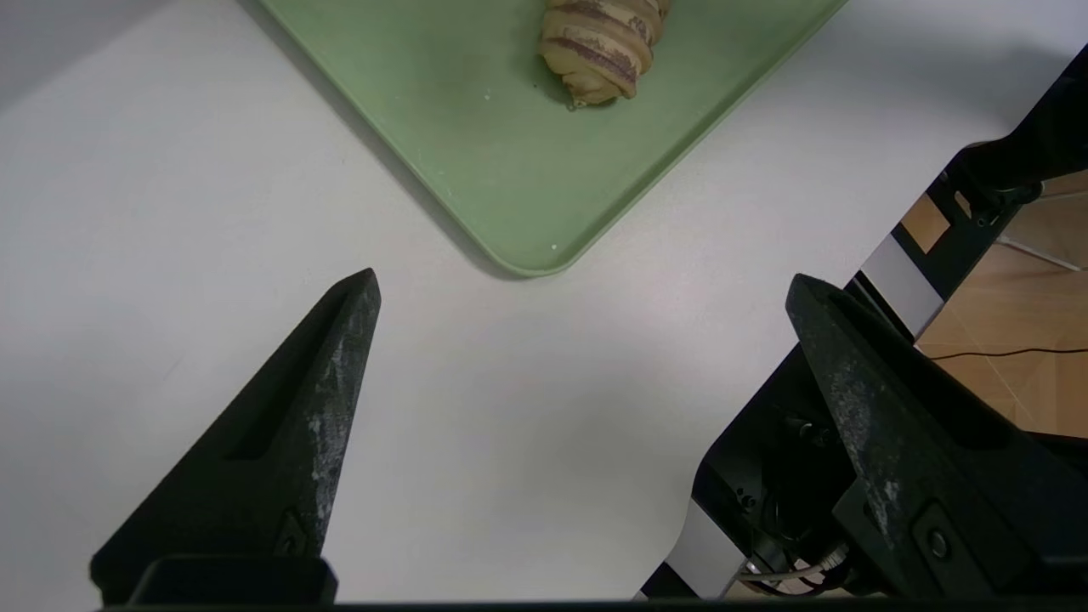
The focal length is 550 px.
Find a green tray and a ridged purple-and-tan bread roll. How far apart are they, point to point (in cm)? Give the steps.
Green tray: pixel (534, 168), depth ≈ 30.6 cm
Ridged purple-and-tan bread roll: pixel (598, 32), depth ≈ 27.9 cm
Gap in the image plane ≈ 7.1 cm
Depth gap = 30.6 - 27.9 = 2.7 cm
Straight-line distance = √(gap in the image plane² + depth gap²) = √(7.1² + 2.7²) = 7.6 cm
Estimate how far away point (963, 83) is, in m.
0.402
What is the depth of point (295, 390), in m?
0.085
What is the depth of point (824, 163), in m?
0.364
